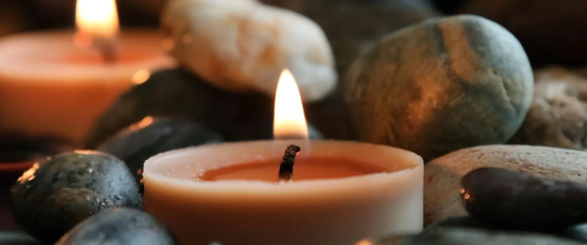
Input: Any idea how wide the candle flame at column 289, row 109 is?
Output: 0.4 cm
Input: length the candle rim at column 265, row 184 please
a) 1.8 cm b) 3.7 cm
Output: b
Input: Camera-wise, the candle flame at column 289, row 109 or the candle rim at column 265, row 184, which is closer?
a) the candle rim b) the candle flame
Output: a
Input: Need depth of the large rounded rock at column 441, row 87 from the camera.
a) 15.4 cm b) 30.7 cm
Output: a
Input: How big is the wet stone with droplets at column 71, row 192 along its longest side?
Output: 1.8 cm
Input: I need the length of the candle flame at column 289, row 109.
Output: 1.1 cm
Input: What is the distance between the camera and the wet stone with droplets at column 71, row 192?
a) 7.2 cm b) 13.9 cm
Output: b
